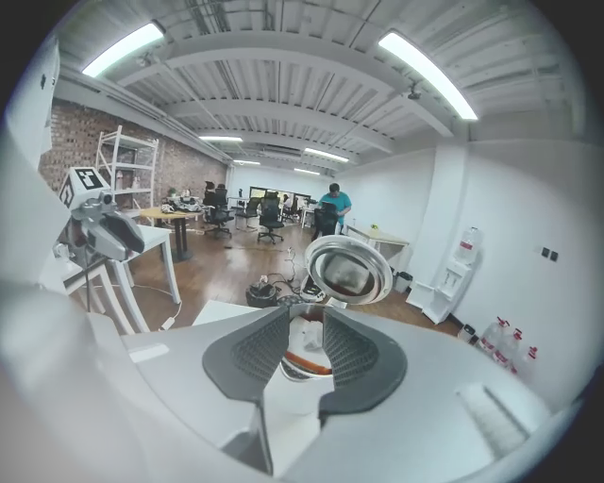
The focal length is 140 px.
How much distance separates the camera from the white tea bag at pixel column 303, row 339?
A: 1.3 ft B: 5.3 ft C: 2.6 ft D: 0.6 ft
D: 0.6 ft
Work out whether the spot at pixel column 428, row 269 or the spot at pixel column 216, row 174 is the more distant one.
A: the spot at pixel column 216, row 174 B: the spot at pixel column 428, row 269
A: the spot at pixel column 216, row 174
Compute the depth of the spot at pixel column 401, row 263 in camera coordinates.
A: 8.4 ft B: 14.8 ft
A: 8.4 ft
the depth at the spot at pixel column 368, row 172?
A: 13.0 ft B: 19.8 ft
A: 13.0 ft
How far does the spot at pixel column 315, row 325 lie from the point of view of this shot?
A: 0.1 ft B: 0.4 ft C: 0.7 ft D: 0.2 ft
C: 0.7 ft
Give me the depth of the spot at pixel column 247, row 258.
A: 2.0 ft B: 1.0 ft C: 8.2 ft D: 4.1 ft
C: 8.2 ft
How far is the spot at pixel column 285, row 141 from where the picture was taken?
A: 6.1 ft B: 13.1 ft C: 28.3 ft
B: 13.1 ft
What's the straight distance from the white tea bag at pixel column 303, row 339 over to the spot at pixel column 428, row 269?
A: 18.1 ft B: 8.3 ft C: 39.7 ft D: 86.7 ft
B: 8.3 ft
